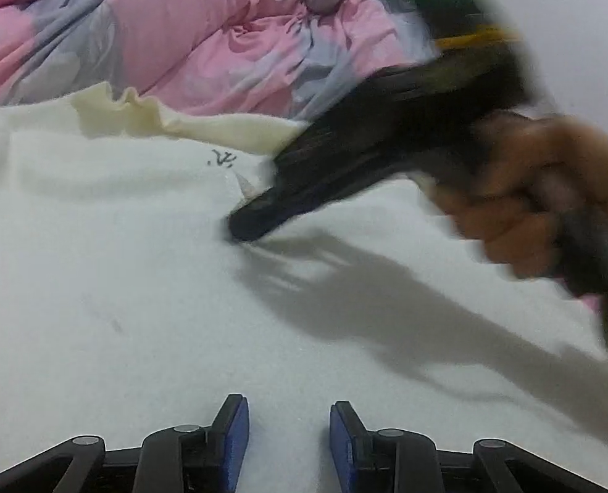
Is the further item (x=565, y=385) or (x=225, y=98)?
(x=225, y=98)

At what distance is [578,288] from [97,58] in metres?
0.47

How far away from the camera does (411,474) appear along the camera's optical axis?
8.1 centimetres

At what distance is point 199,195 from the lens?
0.32m

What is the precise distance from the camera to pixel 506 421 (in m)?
0.19

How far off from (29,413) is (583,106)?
1.74 meters

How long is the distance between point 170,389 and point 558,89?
5.708 feet

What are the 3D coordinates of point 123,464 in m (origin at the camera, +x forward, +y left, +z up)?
(0.084, 0.038, -0.045)

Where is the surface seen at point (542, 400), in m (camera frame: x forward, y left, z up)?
(0.211, -0.127, -0.077)

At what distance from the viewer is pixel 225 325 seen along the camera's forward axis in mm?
192

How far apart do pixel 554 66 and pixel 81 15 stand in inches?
63.17

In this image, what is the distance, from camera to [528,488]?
75 mm

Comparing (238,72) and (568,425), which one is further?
(238,72)

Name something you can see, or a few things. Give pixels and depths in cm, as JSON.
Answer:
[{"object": "heaped pink-and-grey quilt", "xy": [189, 23], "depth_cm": 52.1}, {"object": "white sweater", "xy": [90, 294], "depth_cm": 18.1}]

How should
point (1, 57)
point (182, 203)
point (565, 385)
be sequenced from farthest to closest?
point (1, 57) > point (182, 203) > point (565, 385)

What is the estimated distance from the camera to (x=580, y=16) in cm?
132.2

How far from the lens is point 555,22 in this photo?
1409 millimetres

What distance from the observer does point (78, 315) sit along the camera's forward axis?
0.17m
